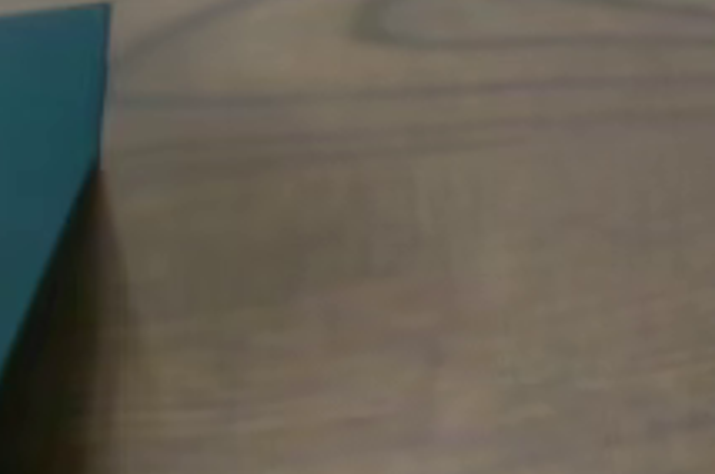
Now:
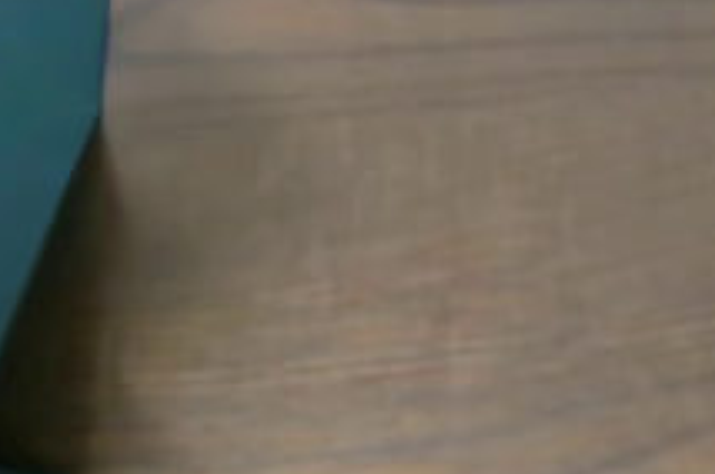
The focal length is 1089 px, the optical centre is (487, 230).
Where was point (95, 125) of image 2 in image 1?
[92, 167]
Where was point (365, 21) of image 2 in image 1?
[361, 65]
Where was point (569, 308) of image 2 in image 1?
[560, 352]
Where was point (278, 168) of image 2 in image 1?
[273, 210]
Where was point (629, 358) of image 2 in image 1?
[620, 403]
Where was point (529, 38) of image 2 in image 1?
[522, 83]
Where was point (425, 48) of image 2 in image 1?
[420, 92]
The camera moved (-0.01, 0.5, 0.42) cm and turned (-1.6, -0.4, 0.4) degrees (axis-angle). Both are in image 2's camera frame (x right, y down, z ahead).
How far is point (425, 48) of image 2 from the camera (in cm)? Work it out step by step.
Match in image 1: (420, 92)
Lens distortion: small
Corrected for the turn = (420, 92) rotated by (1.6, 0.4, -0.4) degrees = (426, 61)
Parallax in y = 61 - 48 = 13 px
Pixels from centre = 61 - 230 = -169 px
Depth = (focal length * move down - pixels from centre * move ahead) / parallax = (1089 * 0.5 - (-169) * 0.42) / 13 = (544.5 - (-70.98)) / 13 = 615.48 / 13 = 47.3 cm
